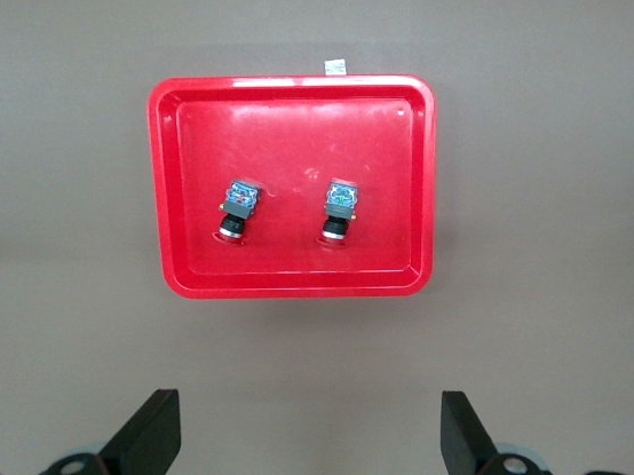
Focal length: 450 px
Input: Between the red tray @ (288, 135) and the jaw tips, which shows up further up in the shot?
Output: the red tray @ (288, 135)
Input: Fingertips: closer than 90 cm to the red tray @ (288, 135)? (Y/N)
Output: Y
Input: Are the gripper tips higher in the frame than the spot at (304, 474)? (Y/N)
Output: Y
